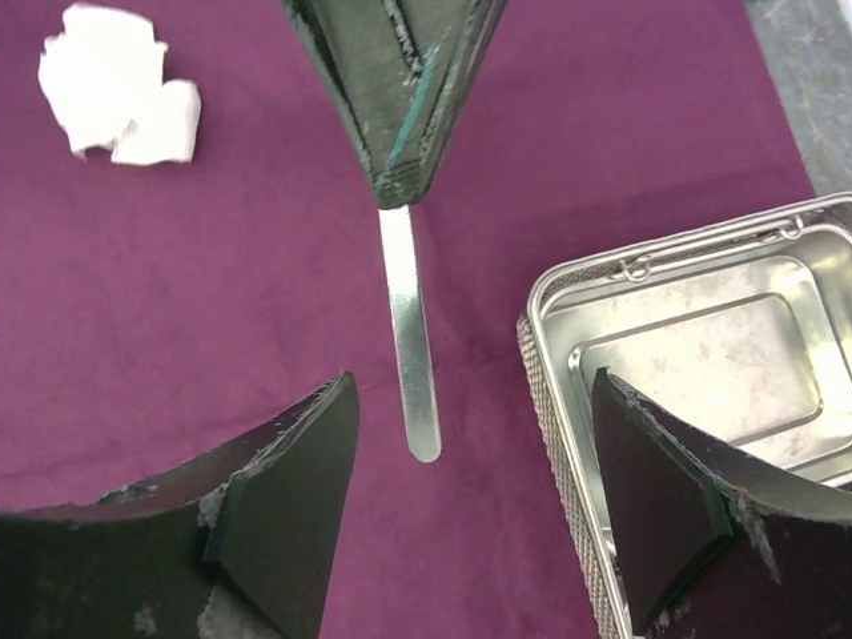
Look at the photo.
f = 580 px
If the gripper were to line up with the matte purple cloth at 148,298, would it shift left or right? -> Easy: left.
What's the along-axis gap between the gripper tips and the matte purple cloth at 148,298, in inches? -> 5.7 inches in the pointing direction.
